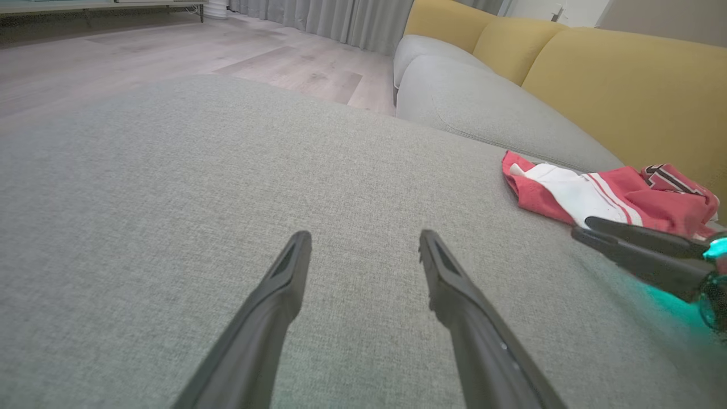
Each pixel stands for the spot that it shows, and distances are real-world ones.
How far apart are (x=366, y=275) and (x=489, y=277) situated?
87 millimetres

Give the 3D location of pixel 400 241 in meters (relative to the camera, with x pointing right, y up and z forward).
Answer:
(0.026, -0.017, 0.197)

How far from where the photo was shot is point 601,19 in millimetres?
1403

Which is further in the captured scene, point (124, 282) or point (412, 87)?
point (412, 87)

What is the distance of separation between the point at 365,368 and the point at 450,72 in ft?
3.631

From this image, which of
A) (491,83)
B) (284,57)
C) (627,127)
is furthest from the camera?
(284,57)

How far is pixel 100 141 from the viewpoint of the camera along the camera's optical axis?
0.213m

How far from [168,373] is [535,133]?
75.6 cm

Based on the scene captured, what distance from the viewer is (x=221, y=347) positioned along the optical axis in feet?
0.208

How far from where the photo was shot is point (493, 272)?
0.638 feet

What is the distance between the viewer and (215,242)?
0.164 m

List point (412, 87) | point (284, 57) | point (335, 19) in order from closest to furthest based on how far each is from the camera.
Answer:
1. point (412, 87)
2. point (284, 57)
3. point (335, 19)

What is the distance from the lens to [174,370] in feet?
0.385

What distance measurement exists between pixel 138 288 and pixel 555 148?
755 millimetres

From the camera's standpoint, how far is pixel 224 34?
7.020 ft

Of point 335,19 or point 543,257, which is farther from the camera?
point 335,19

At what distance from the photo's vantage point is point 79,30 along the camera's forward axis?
1455 mm

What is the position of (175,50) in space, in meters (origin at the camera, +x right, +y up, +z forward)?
(-1.095, 0.974, 1.566)

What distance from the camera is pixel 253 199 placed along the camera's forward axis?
0.195 metres

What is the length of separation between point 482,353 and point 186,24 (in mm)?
2952

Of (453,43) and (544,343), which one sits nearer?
(544,343)

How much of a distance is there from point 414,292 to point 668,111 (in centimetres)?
96.1

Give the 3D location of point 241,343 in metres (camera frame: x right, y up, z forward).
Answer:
(-0.029, -0.030, 0.065)
